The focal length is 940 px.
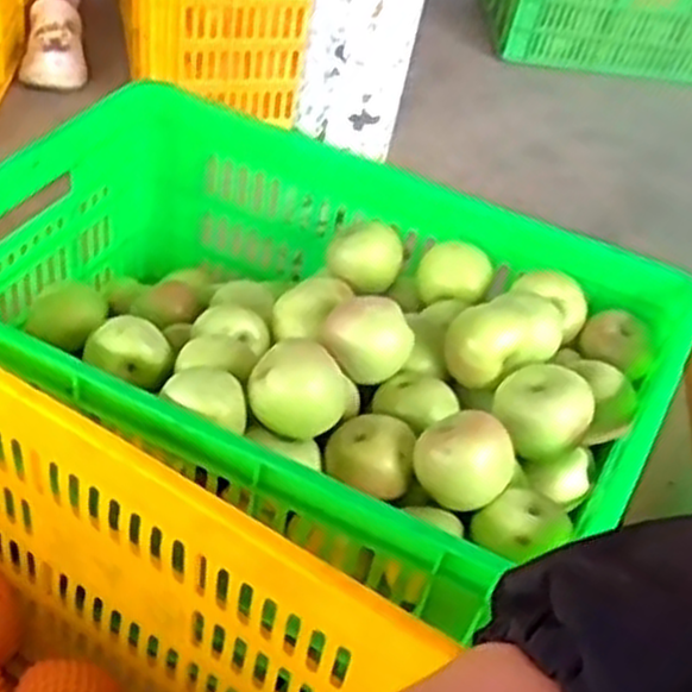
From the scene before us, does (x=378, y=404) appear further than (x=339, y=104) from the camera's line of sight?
No

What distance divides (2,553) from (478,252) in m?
0.506

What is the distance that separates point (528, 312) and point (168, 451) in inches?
12.25

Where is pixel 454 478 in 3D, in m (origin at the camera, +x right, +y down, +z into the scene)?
(0.076, 0.095, 0.677)

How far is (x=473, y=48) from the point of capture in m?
1.746

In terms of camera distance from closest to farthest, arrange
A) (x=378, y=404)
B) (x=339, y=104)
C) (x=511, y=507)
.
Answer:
(x=511, y=507)
(x=378, y=404)
(x=339, y=104)

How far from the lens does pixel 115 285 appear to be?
997 mm

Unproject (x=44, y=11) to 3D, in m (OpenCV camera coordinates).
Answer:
(-0.478, -0.526, 1.505)

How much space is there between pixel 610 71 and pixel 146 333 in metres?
1.442

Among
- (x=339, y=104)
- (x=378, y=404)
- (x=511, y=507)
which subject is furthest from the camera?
(x=339, y=104)

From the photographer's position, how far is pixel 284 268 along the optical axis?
1.053 meters

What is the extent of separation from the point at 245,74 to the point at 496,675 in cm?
125.5

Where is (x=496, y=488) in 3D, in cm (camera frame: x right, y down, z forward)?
(10.5, 10.2, 67.9)

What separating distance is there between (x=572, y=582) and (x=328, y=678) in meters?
0.319

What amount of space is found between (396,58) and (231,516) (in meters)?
0.511

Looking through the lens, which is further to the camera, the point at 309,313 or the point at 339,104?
the point at 339,104

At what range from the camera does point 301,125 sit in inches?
37.96

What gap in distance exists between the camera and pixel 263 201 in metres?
1.013

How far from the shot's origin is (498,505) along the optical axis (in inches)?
26.67

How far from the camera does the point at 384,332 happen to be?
754 mm

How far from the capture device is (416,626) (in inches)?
21.89

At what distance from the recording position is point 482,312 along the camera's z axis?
77.9 cm

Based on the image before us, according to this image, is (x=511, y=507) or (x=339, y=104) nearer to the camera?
(x=511, y=507)
